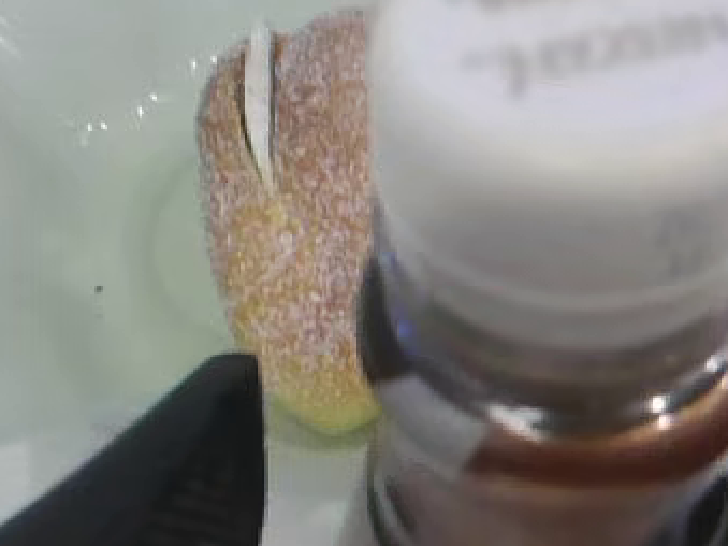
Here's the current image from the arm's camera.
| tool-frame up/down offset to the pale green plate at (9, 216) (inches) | 1.5 down |
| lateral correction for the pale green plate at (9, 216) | left |
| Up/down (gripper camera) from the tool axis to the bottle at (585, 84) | up |
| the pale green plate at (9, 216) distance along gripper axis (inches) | 5.4 |
